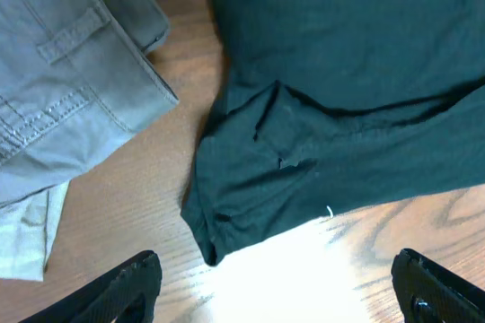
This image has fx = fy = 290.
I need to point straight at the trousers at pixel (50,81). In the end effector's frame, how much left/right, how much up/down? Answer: Aligning the claw with the trousers at pixel (50,81) in the gripper frame takes 5.3 in left and 1.6 in up.
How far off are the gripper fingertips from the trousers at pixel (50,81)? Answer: The trousers at pixel (50,81) lie roughly 6.9 in from the fingertips.
